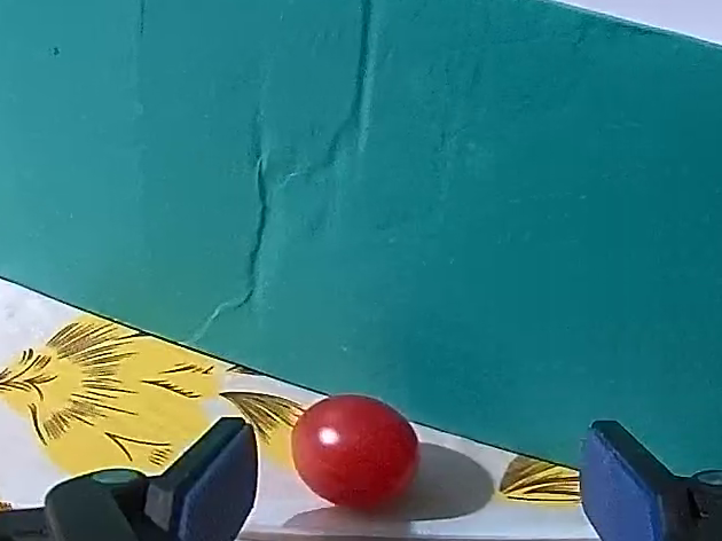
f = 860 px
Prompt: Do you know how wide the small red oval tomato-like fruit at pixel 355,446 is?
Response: 0.027 metres

